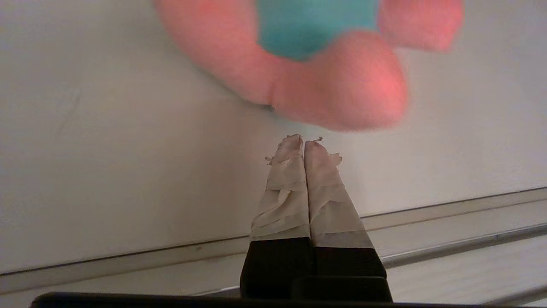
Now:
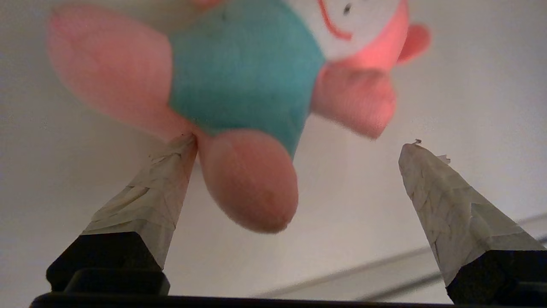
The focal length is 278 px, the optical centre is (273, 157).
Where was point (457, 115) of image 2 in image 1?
[514, 80]
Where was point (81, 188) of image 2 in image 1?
[151, 131]
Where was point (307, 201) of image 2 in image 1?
[361, 155]
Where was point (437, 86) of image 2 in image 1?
[487, 53]
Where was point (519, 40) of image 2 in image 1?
out of view
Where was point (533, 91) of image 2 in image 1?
out of view
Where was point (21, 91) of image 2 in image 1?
[109, 53]
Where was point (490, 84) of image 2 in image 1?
out of view
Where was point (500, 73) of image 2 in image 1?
out of view
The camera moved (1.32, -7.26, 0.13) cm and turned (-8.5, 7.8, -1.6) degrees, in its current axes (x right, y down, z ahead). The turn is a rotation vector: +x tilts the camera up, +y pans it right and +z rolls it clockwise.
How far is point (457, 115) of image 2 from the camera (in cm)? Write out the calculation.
Match in image 1: (514, 80)
Lens distortion: small
Corrected for the turn = (514, 80) rotated by (8.5, -7.8, 1.6) degrees = (466, 50)
Shift in y = 50 − 115 = -65 px
Pixels from centre = 50 − 157 = -107 px
Depth = (focal length × move down − pixels from centre × move ahead) ÷ shift = (278 × (-7.26) − (-107) × 0.13) ÷ (-65) = (-2018.28 − (-13.91)) ÷ (-65) = -2004.37 ÷ (-65) = 30.8 cm
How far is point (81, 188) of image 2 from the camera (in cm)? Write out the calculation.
Match in image 1: (151, 131)
Lens distortion: small
Corrected for the turn = (151, 131) rotated by (8.5, -7.8, 1.6) degrees = (100, 80)
Shift in y = 80 − 188 = -108 px
Pixels from centre = 80 − 157 = -77 px
Depth = (focal length × move down − pixels from centre × move ahead) ÷ shift = (278 × (-7.26) − (-77) × 0.13) ÷ (-108) = (-2018.28 − (-10.01)) ÷ (-108) = -2008.27 ÷ (-108) = 18.6 cm
